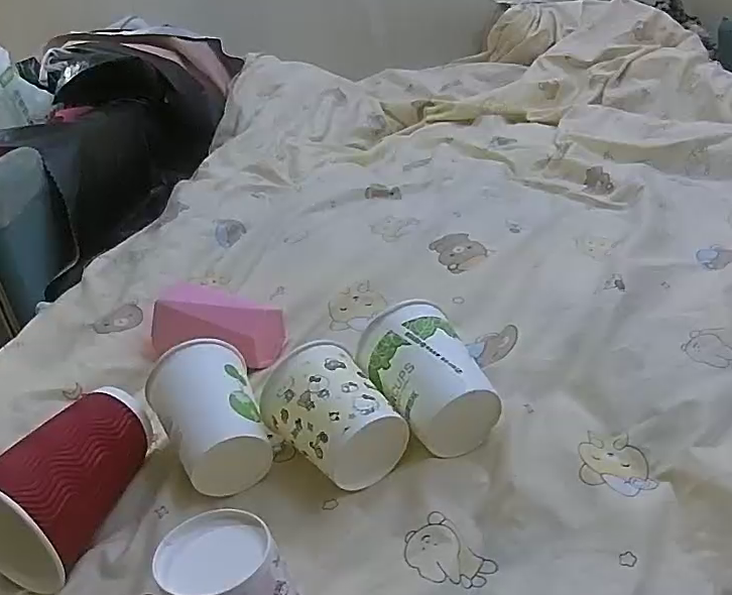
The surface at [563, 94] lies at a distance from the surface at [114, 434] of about 1104 mm.
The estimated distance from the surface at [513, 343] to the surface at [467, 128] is 737 mm.
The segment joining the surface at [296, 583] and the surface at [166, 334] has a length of 258 mm.
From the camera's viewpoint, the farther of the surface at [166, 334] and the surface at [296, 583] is the surface at [166, 334].
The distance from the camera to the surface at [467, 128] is 1093 mm.
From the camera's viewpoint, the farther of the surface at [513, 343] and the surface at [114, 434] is the surface at [513, 343].
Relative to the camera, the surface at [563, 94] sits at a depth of 1173 mm.
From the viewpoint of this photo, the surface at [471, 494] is 333 mm away.
